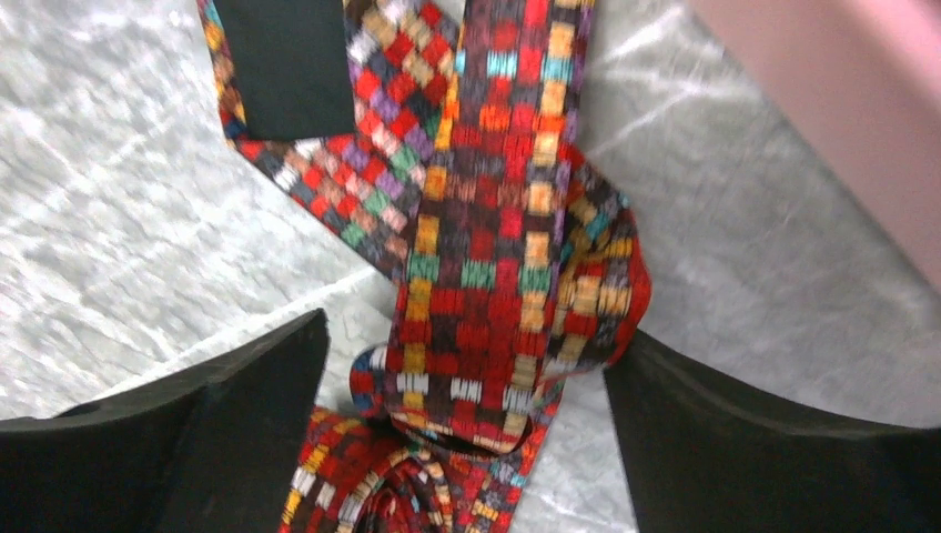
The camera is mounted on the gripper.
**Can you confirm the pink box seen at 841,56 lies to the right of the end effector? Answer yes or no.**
Yes

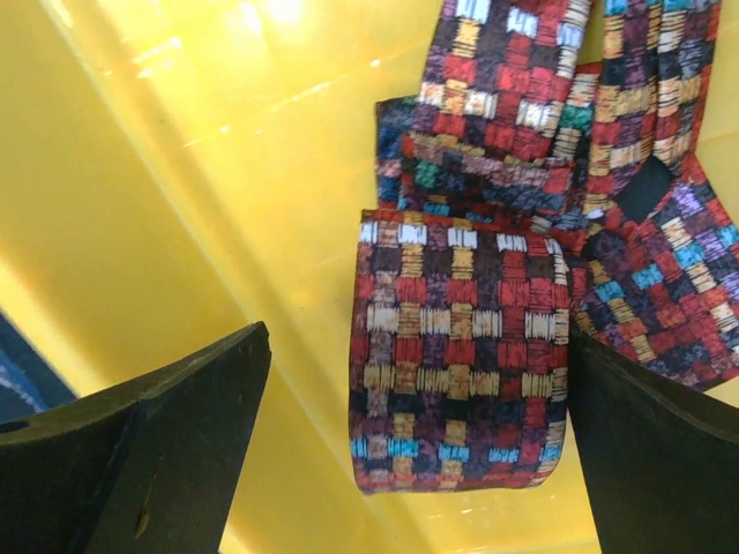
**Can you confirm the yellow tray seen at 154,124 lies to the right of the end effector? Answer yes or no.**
No

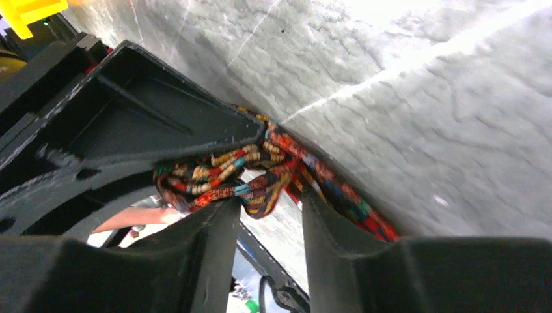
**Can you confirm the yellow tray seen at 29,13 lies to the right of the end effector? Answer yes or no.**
No

